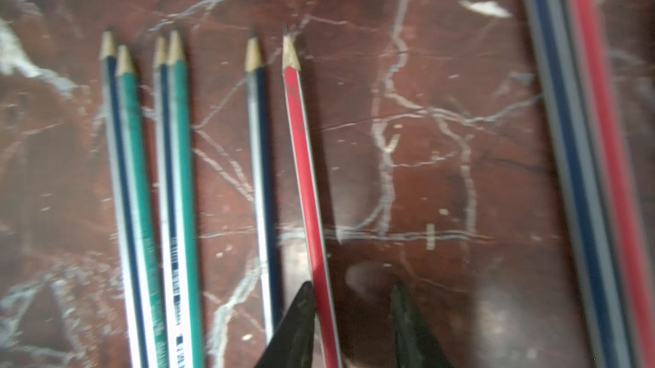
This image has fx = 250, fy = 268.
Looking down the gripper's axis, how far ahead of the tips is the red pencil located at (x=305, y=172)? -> 2.4 centimetres
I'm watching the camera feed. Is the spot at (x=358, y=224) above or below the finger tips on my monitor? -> above
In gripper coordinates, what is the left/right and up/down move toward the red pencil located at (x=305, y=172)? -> 1.9 centimetres to the left / 3.6 centimetres up
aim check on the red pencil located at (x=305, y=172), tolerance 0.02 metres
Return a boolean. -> false
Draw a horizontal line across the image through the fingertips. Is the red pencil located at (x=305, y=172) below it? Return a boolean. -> false
